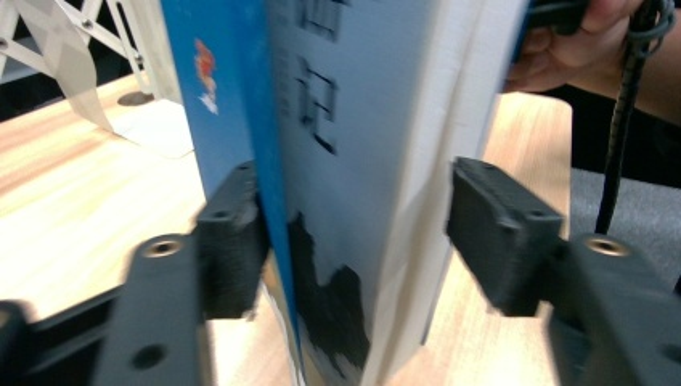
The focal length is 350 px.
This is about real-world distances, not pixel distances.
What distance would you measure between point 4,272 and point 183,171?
0.15 meters

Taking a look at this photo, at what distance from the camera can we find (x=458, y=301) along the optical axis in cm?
22.2

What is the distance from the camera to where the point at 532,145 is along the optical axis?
367 millimetres

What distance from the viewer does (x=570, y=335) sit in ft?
0.20

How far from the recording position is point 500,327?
0.681ft

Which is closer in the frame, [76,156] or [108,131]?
[76,156]

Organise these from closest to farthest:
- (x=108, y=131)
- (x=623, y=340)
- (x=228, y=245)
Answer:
1. (x=623, y=340)
2. (x=228, y=245)
3. (x=108, y=131)

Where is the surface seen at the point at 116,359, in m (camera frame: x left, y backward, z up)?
(0.032, -0.049, -0.023)

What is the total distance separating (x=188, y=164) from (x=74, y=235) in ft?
0.36

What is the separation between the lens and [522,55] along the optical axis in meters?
0.20

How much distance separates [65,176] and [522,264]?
0.40 m

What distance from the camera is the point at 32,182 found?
319 millimetres

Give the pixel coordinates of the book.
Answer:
(354,161)

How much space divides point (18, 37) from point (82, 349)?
403 mm

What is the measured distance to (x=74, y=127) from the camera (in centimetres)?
40.1

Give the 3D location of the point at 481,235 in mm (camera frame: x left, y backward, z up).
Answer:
(-32, -80, -10)

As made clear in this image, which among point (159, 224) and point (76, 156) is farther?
point (76, 156)

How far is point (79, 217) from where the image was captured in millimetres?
283
